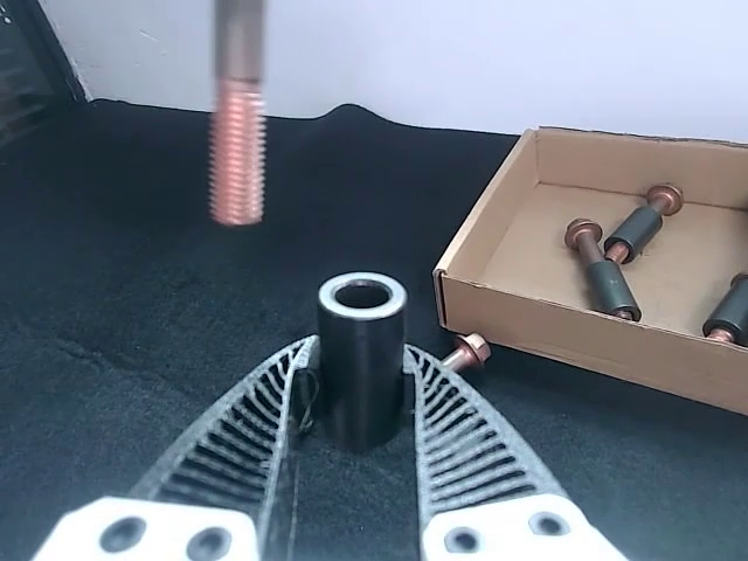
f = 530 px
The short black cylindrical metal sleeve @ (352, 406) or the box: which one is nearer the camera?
The short black cylindrical metal sleeve is nearer the lens.
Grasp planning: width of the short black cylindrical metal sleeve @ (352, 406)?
I'd estimate 0.8 inches.
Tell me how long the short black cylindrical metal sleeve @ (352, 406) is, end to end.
About 1.7 inches, I think.
